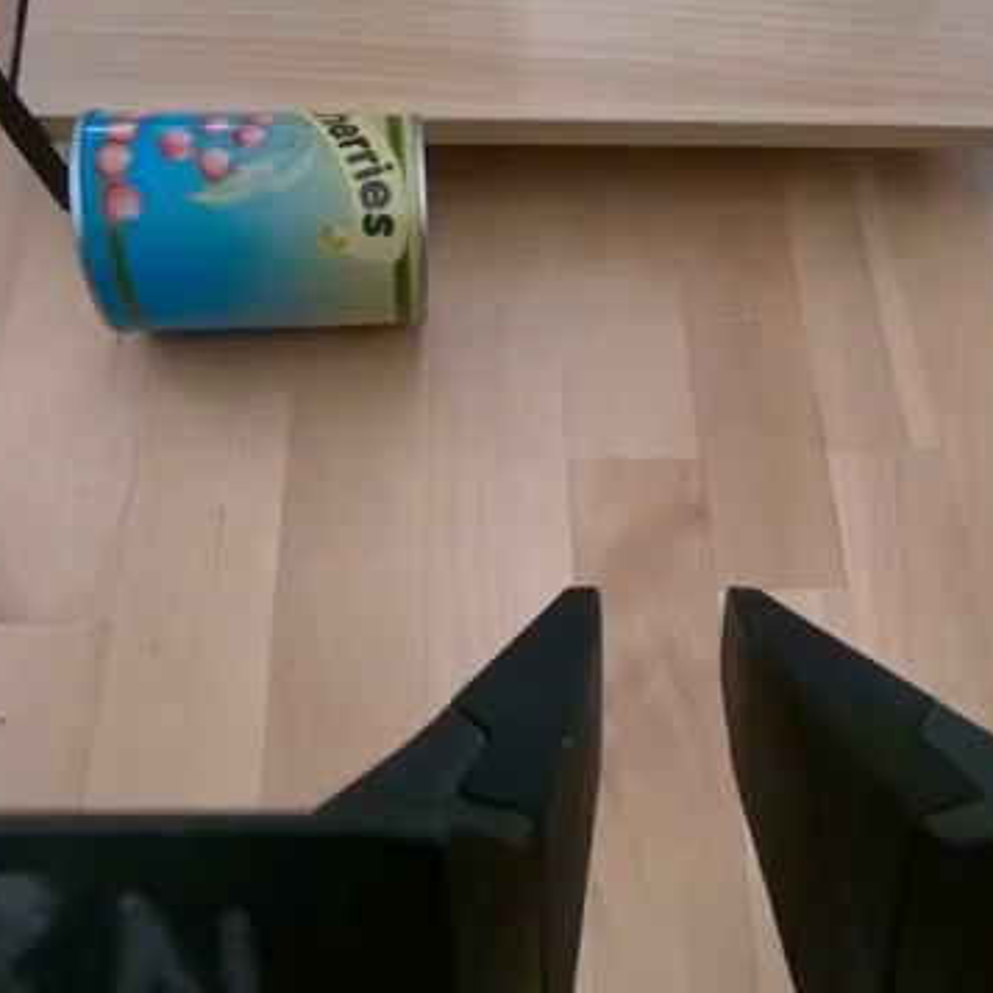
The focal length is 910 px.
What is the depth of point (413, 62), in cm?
31.4
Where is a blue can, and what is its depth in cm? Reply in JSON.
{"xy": [246, 212], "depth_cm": 26.1}
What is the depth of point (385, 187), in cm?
26.8
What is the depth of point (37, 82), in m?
0.287
